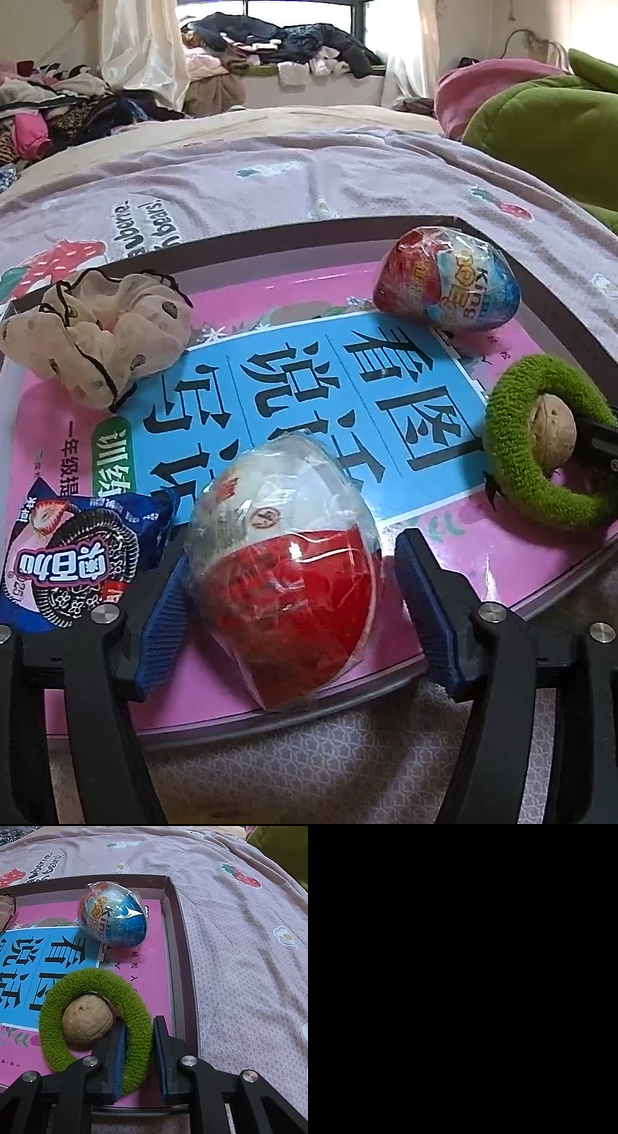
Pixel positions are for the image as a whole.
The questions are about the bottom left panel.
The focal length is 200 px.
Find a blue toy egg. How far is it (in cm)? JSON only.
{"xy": [113, 916], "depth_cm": 14.5}
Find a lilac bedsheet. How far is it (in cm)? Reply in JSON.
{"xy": [257, 945], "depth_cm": 18.6}
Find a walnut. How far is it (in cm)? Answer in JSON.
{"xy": [87, 1020], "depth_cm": 11.1}
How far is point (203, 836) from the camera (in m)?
0.46
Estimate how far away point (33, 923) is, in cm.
20.4
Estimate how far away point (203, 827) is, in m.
0.68
